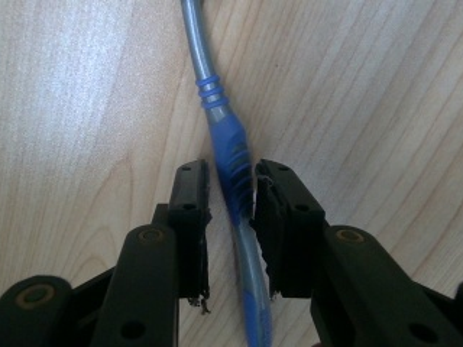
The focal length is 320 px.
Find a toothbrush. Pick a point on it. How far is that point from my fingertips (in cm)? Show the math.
Where the fingertips would meet: at (225, 191), depth ≈ 11.2 cm
Toothbrush: at (235, 162), depth ≈ 8.7 cm
Forward = object depth − fingertip depth = 8.7 − 11.2 = -2.5 cm
Right of the fingertips ≈ 0.1 cm
Down from the fingertips ≈ -0.9 cm
Distance = √(forward² + right² + down²) = √((-2.5)² + 0.1² + (-0.9)²) = 2.7 cm
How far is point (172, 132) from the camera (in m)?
0.110
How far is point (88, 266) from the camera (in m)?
0.132
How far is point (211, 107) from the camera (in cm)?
9.1
